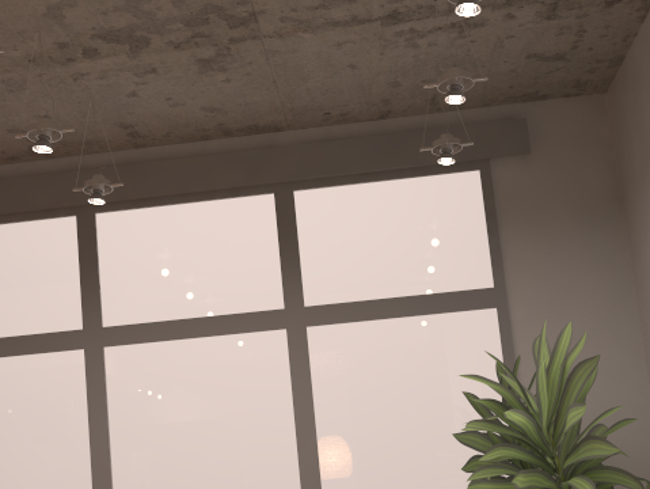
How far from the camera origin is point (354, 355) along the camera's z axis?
5829 millimetres

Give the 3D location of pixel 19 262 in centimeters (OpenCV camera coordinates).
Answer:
(-156, 9, 602)

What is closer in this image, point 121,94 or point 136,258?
point 121,94

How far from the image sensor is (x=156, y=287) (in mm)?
5957

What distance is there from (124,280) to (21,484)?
1130 millimetres

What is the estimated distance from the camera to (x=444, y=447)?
18.8 ft

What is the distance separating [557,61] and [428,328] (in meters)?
1.38

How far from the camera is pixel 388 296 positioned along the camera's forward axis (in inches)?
231

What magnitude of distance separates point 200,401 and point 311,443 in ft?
1.91

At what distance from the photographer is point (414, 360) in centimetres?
581

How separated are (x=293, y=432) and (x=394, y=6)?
85.3 inches

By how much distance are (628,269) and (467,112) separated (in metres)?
1.09

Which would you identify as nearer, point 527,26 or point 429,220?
point 527,26

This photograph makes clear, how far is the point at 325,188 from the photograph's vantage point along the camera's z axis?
601cm

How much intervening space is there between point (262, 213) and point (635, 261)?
1799 mm

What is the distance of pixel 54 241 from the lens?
6035mm

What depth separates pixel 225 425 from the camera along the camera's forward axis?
5.80 m

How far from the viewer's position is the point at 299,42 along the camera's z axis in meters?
4.94

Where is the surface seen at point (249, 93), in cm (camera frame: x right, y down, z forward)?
(-35, -69, 547)

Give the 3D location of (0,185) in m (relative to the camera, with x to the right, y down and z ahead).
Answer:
(-1.67, -0.30, 6.07)

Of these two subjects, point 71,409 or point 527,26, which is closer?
point 527,26
